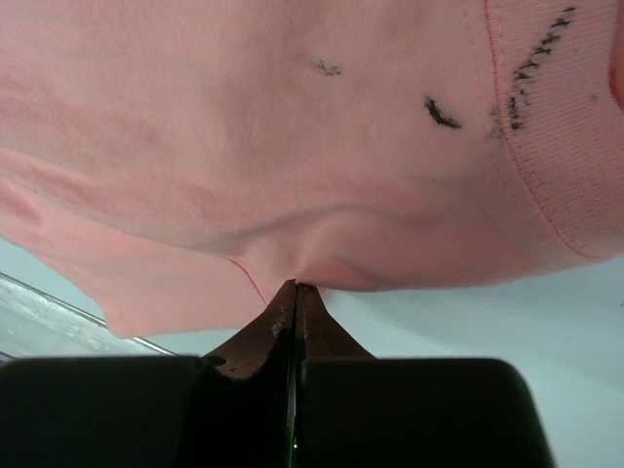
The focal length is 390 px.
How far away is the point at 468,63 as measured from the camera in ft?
0.256

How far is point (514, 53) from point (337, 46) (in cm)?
3.6

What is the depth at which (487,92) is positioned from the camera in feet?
0.262

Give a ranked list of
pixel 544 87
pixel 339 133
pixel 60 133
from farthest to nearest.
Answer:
1. pixel 60 133
2. pixel 339 133
3. pixel 544 87

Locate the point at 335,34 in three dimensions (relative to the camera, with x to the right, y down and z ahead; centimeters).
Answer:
(0.5, -4.3, 8.2)

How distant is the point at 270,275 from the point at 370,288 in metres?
0.042

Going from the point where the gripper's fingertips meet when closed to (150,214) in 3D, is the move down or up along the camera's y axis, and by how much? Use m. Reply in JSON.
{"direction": "up", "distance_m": 0.028}

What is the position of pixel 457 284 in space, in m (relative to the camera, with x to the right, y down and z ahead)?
(0.047, 0.016, 0.127)

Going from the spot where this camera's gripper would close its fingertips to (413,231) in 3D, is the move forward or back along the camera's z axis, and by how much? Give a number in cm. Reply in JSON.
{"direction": "back", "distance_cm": 3.3}

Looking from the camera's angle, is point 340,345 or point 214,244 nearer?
point 340,345

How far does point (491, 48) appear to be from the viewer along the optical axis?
0.075 metres

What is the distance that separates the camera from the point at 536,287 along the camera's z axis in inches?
4.81

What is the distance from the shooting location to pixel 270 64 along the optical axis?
3.58 inches

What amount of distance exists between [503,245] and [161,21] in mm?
107

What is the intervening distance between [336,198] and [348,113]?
27 mm

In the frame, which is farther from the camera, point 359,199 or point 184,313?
point 184,313

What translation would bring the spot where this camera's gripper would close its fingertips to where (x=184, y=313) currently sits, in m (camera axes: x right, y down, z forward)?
(-0.069, 0.025, 0.073)

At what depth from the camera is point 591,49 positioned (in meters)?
0.070

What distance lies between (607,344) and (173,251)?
17.3cm

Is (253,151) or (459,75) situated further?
(253,151)

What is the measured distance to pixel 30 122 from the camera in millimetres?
130

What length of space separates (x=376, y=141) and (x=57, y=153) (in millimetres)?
117

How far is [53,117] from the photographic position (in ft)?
0.418

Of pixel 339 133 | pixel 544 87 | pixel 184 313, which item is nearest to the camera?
pixel 544 87

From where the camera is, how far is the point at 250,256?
157mm

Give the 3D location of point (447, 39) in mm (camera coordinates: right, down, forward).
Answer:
(27, -40, 77)

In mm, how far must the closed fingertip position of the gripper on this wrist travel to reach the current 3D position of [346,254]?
26
